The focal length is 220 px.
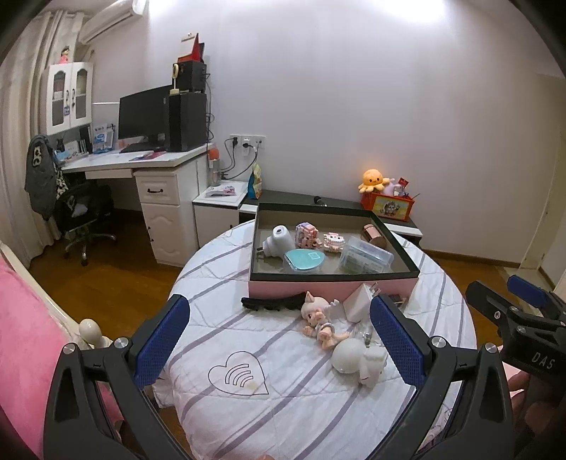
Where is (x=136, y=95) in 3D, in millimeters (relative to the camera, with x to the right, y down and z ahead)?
(-1044, -1015, 1116)

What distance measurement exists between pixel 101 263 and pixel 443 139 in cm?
275.7

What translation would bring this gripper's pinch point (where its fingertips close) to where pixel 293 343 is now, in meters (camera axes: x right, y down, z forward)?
(0.021, 0.108, 0.126)

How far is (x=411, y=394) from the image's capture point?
178 mm

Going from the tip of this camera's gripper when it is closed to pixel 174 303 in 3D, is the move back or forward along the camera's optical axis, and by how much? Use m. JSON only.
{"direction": "back", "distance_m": 0.038}

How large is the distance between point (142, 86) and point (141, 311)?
5.563ft

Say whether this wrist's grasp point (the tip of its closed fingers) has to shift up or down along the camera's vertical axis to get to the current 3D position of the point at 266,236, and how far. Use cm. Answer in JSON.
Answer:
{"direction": "up", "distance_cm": 2.8}

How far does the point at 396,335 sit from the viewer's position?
7.7 centimetres

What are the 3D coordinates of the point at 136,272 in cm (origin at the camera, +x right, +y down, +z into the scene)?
(-97.2, 27.5, 126.1)

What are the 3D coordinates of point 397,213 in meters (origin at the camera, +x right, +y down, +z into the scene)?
(0.800, -0.129, 1.299)

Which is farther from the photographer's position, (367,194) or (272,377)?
(367,194)

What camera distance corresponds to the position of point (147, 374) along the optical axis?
2.31 inches

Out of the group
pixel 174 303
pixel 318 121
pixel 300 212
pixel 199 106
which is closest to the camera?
pixel 174 303

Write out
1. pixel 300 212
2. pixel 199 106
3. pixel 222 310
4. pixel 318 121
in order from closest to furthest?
pixel 222 310 < pixel 300 212 < pixel 199 106 < pixel 318 121

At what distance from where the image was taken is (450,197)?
137.0 centimetres

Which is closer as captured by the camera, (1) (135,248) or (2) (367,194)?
(2) (367,194)

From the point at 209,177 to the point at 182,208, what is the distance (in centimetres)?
37.5

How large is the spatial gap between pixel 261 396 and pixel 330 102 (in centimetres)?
149.0

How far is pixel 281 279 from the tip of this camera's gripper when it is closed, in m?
0.166

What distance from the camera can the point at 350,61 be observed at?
40.83 inches

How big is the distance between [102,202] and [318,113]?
175.1 centimetres

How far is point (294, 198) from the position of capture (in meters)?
1.465

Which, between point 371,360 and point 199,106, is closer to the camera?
point 371,360

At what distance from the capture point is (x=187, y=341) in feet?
0.787

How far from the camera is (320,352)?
9.64 inches

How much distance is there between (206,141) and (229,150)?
0.180 metres

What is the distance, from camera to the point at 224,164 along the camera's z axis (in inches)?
58.92
